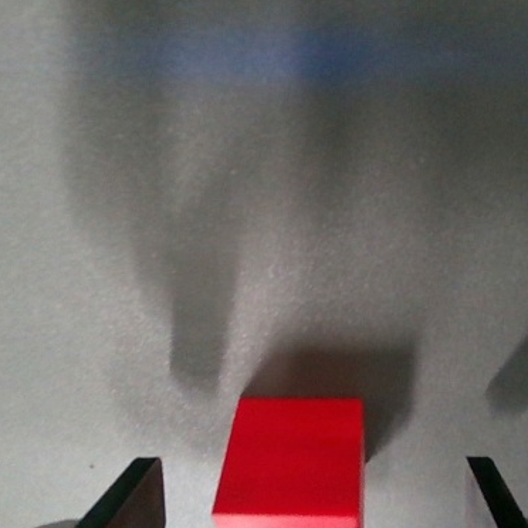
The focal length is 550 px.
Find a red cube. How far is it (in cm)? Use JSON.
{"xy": [294, 487], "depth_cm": 13.5}
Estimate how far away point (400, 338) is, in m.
0.139
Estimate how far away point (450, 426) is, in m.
0.162
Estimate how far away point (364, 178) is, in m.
0.110
